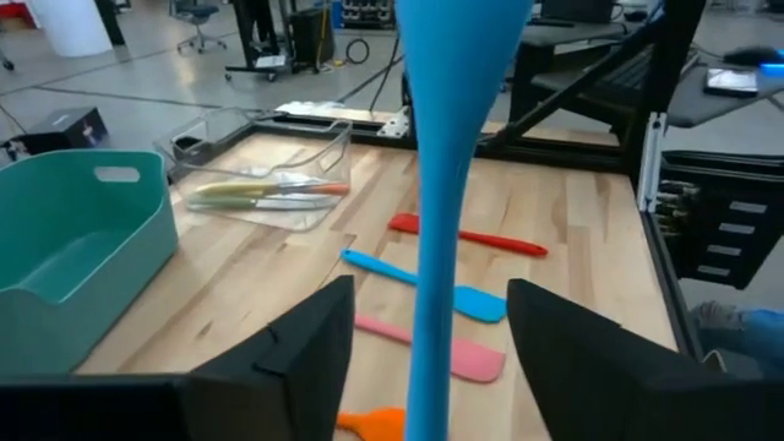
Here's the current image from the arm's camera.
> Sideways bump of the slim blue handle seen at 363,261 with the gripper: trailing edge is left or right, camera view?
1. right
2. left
1
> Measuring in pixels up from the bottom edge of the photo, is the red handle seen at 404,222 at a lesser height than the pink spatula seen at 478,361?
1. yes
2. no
2
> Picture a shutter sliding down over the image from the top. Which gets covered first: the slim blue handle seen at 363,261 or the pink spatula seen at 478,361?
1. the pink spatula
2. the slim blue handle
2
